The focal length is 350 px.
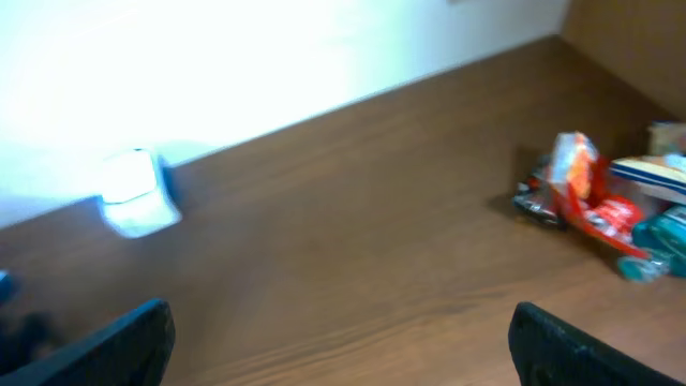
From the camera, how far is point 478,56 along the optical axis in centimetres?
67.4

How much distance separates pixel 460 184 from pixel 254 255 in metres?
0.32

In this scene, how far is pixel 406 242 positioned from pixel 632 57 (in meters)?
0.49

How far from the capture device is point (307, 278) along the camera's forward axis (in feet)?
1.55

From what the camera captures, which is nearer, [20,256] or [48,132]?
[48,132]

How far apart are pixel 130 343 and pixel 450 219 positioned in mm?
453

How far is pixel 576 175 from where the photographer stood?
0.42 metres

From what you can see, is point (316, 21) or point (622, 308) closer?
point (622, 308)

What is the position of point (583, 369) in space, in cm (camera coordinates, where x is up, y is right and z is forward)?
(-3.5, 4.7, 6.7)

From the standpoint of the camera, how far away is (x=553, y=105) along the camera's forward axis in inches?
22.42

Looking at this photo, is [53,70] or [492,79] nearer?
[53,70]

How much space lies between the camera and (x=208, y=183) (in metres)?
0.61

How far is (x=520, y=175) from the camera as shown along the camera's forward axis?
0.50 m

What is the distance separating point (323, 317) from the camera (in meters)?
0.43

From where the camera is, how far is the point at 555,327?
0.08 metres

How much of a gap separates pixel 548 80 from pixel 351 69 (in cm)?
34.7

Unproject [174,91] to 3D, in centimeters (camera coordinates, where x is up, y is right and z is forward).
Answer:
(16.1, -26.6, 55.6)

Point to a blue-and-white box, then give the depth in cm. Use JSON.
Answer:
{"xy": [659, 173], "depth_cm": 36.2}
